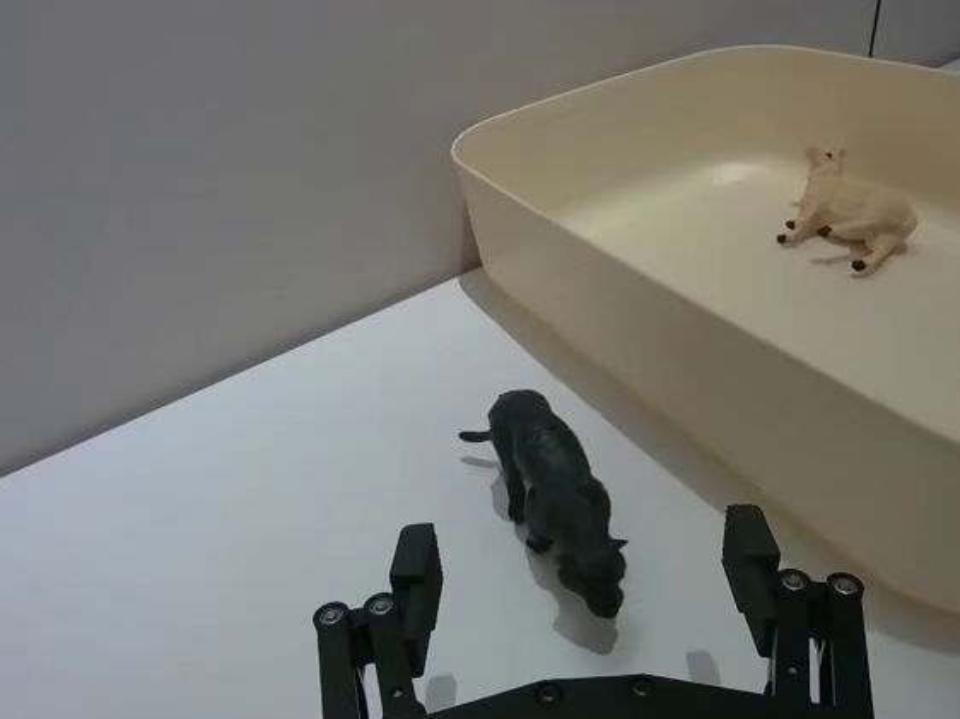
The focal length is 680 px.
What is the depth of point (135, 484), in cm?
28.9
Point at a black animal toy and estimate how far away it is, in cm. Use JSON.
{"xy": [556, 494], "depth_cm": 20.4}
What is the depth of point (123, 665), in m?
0.223
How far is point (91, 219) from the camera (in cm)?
28.3
